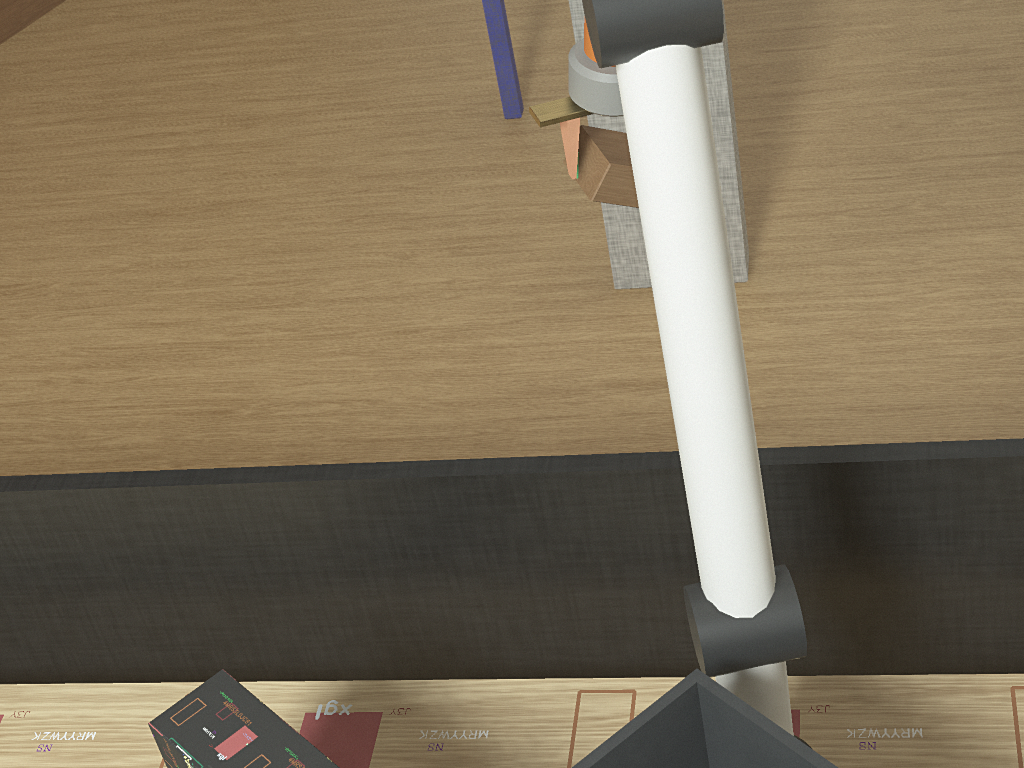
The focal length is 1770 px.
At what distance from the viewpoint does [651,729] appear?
1.069m

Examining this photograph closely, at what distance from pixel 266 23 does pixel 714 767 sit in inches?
119.05

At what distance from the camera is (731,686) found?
1172 millimetres

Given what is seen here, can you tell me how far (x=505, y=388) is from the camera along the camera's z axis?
2.719 meters

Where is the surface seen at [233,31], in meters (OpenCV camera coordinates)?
(-0.609, -0.771, 3.883)

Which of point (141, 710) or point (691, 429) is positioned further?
point (141, 710)

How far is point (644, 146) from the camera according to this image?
984 millimetres

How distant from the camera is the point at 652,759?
108.3 centimetres

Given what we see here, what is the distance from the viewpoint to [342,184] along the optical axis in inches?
129.35

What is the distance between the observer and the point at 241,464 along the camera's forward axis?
2680 mm

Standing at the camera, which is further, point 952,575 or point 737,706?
point 952,575

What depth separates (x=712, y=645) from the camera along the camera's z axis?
113.1 centimetres

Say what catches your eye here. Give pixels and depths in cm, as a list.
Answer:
- block [605, 167]: 138.3 cm

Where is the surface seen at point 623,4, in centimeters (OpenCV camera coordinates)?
(5.9, -19.9, 93.2)

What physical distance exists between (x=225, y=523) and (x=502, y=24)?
1957 millimetres

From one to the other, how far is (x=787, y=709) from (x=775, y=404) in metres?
1.410

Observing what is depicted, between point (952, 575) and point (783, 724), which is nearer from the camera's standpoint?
point (783, 724)

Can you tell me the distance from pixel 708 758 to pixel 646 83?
43.5cm
